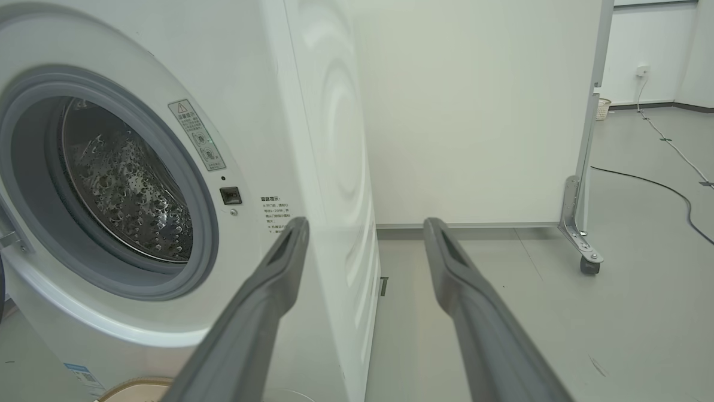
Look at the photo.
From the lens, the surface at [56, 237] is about 41.8 cm away.
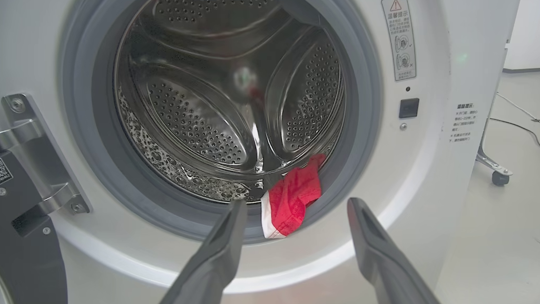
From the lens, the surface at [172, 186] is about 33.4 cm away.
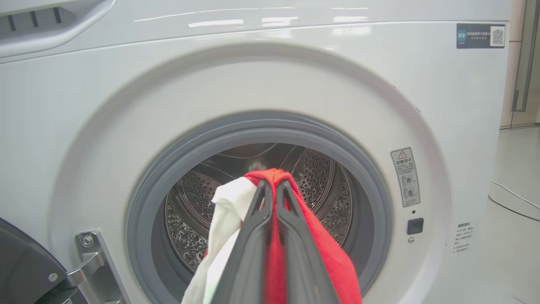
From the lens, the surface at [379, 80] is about 19.6 cm away.
